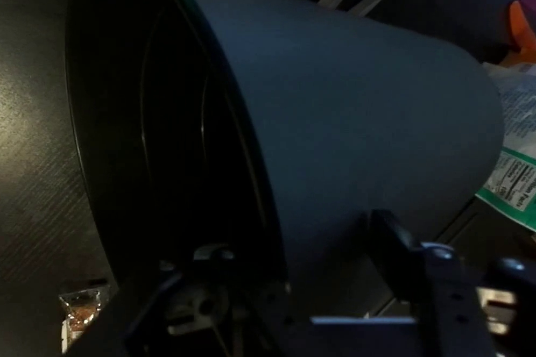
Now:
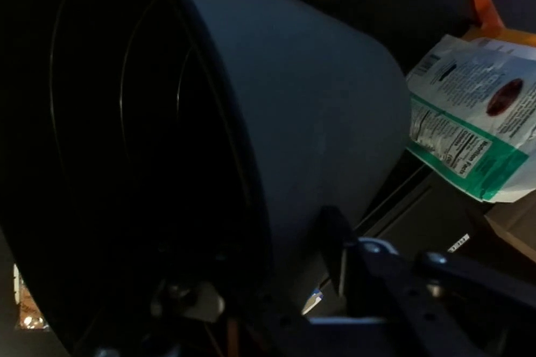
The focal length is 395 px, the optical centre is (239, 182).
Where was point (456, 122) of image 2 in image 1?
[506, 152]
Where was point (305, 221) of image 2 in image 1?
on the gripper
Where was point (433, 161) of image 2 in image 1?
[486, 194]
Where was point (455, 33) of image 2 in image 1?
[491, 60]
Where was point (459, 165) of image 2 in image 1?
[515, 197]
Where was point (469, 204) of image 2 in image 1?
[516, 227]
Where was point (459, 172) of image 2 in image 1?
[516, 205]
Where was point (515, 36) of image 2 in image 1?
out of view
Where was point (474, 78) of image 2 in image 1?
[522, 106]
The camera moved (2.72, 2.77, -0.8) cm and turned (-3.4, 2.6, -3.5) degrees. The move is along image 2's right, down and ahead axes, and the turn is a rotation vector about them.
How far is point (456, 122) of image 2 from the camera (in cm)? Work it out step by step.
Match in image 1: (506, 152)
Lens distortion: small
With the camera's turn undone = (506, 152) rotated by (3.4, -2.6, 3.5) degrees = (484, 145)
Parallax in x = 484 - 456 = 28 px
Pixels from centre = 484 - 239 = 245 px
Depth = (focal length * move right - pixels from centre * move ahead) / parallax = (395 * 2.72 - 245 * (-0.8)) / 28 = (1074.4 - (-196)) / 28 = 1270.4 / 28 = 45.4 cm
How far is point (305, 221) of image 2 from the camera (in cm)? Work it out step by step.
Match in image 1: it moves with the camera, so can't triangulate
Depth by eye: about 14.0 cm
